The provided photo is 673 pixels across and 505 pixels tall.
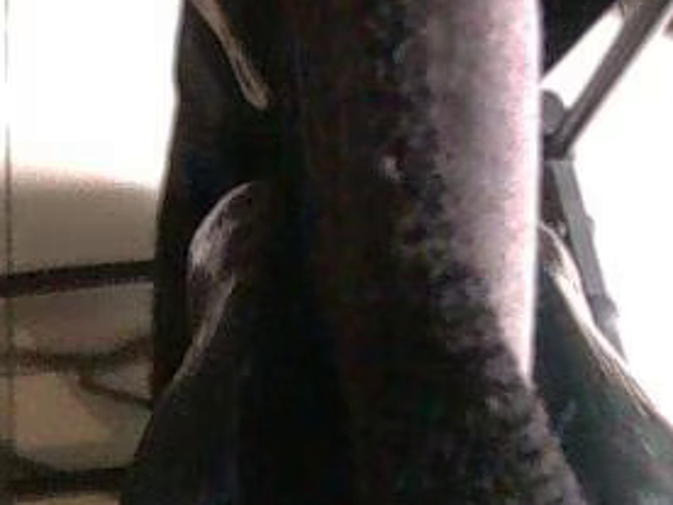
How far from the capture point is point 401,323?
5.8 centimetres

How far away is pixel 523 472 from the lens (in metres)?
0.058

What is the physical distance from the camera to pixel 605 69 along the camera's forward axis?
2.621 feet

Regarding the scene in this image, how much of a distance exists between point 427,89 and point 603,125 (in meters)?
0.891

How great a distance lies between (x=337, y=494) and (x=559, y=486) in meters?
0.013

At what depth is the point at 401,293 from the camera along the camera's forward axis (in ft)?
0.189

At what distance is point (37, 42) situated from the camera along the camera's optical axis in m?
0.876

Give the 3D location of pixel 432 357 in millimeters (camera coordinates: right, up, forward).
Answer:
(5, -6, 57)

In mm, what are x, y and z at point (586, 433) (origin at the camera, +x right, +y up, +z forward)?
(15, -11, 62)

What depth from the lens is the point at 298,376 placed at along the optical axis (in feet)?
0.210

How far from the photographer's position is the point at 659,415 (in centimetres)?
6.8

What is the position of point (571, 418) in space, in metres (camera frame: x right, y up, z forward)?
(0.014, -0.010, 0.063)

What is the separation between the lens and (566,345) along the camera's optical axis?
0.066 meters

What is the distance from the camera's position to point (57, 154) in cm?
86.4
